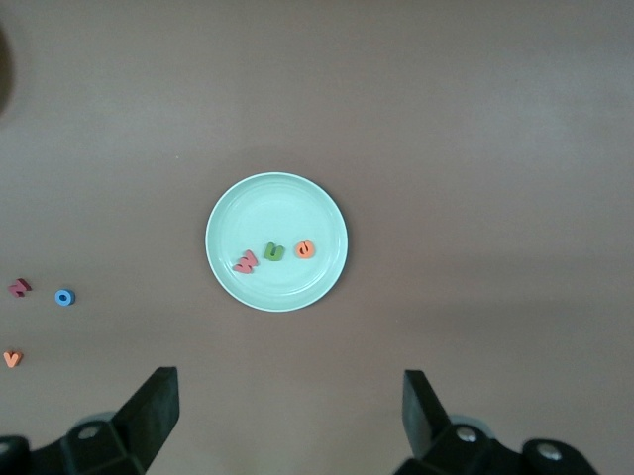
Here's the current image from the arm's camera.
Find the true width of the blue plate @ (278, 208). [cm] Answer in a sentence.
For the blue plate @ (278, 208), the width is 19.8cm.
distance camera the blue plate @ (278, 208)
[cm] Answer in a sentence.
Measured from the camera, the blue plate @ (278, 208) is 54.8cm away.
